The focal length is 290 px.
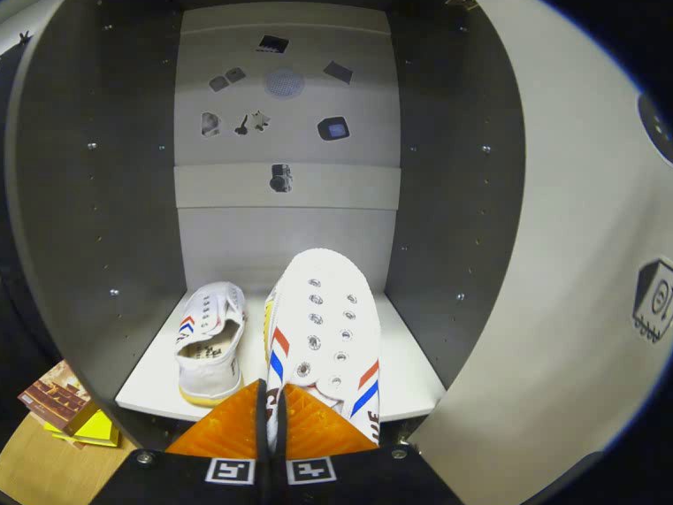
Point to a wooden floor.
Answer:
(42, 471)

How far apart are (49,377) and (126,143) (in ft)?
1.934

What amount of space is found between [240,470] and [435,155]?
0.354m

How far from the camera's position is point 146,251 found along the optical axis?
302 mm

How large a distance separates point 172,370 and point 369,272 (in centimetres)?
34.3

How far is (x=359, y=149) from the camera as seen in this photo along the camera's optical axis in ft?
1.354

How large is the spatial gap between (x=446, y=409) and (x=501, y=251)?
0.174 metres

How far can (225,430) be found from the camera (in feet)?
0.275

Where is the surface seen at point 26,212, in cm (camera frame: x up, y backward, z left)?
(3.6, -10.7, 20.4)

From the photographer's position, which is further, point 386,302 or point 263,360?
point 386,302

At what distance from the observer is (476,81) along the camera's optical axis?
0.199m

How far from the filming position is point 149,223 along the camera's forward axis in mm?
311

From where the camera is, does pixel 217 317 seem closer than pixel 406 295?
Yes

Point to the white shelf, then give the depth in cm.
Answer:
(415,373), 30.4 cm

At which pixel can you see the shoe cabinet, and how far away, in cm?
[70, 196], 15.8 cm

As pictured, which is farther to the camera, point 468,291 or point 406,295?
point 406,295

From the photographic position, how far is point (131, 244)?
26.6cm

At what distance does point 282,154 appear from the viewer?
1.310 ft

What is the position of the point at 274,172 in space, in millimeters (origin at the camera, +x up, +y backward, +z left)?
(135, -406, 87)

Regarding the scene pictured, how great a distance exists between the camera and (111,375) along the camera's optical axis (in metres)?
0.201
